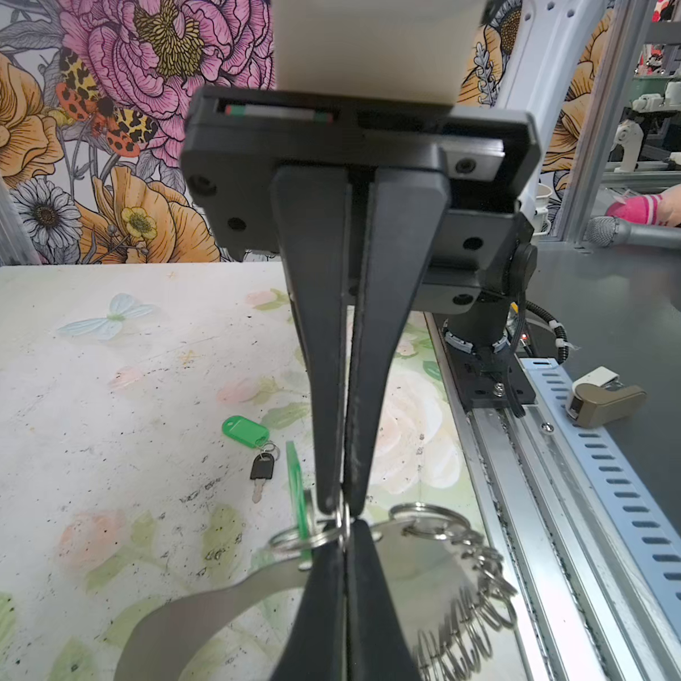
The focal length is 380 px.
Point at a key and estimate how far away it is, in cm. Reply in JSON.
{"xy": [264, 462], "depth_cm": 32.1}
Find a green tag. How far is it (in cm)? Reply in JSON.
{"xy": [241, 429], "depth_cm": 35.2}
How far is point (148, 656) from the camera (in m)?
0.217
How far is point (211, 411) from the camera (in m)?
0.374
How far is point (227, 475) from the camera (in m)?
0.315
